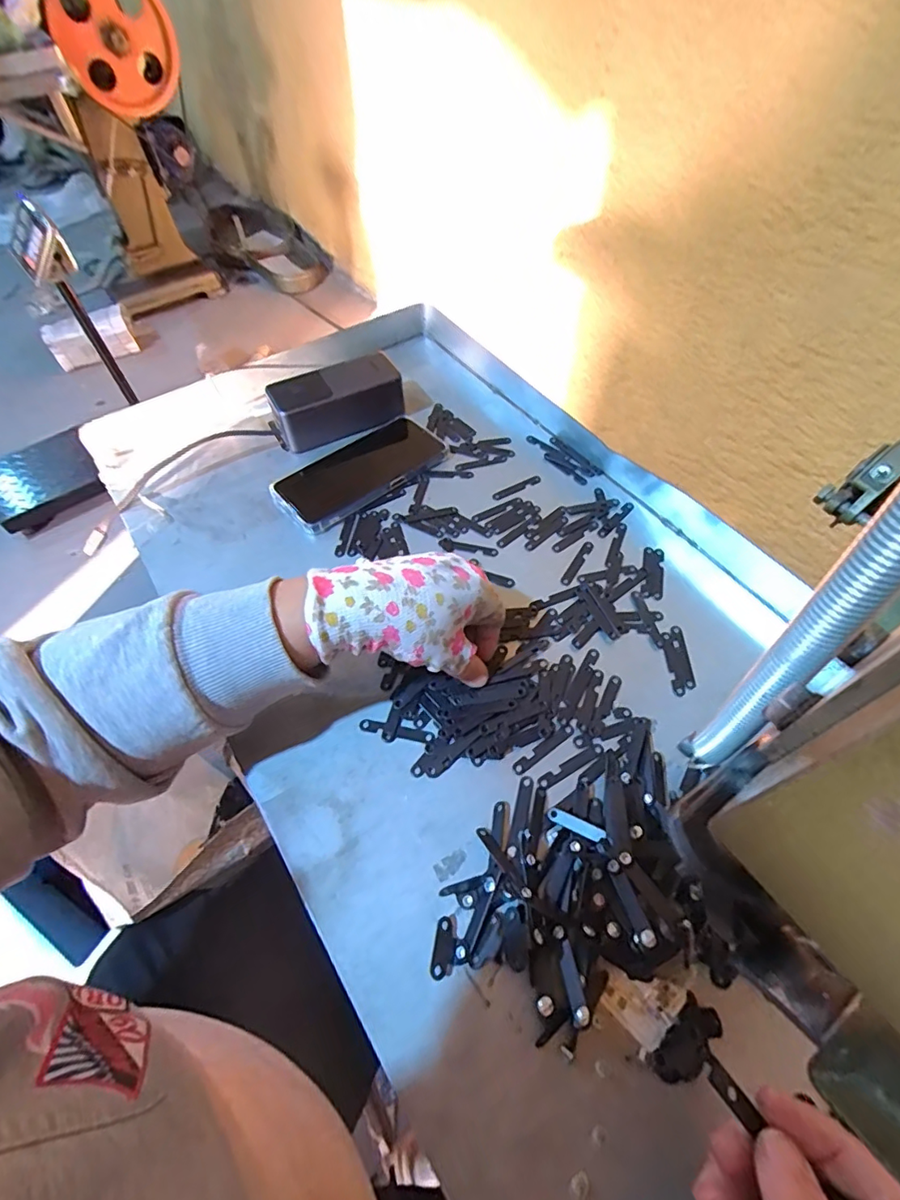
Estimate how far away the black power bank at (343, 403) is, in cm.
54.1
